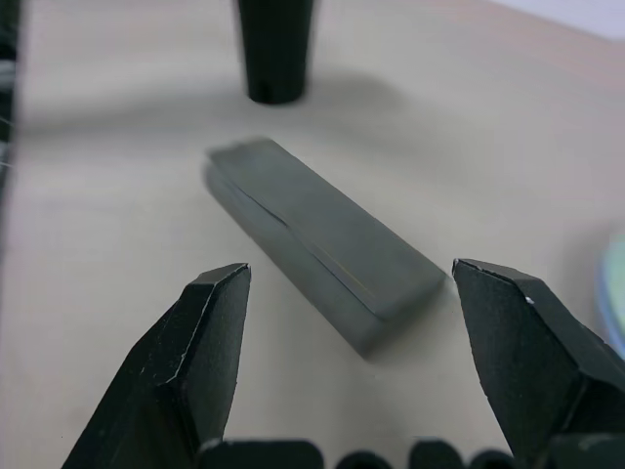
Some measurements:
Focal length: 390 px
1. Depth-wise, which is further back, the spot at 513,348 or the spot at 300,213? Reply in plain English.
The spot at 300,213 is deeper.
2. What distance is the case at 322,239 from the camera at in mm? Reply in plain English.
Looks like 180 millimetres.
3. Give the 3D distance separating the spot at 335,296 and the case at 322,239. (Unit: mm) Reply in plain English.
The distance is about 28 millimetres.
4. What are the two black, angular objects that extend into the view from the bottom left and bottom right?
Gripper fingers
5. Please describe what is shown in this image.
A dark grey, elongated box-like object lies on a pale surface between two black gripper fingers, with a dark cylindrical object behind it and part of a rounded, pale blue-green item at the right edge.
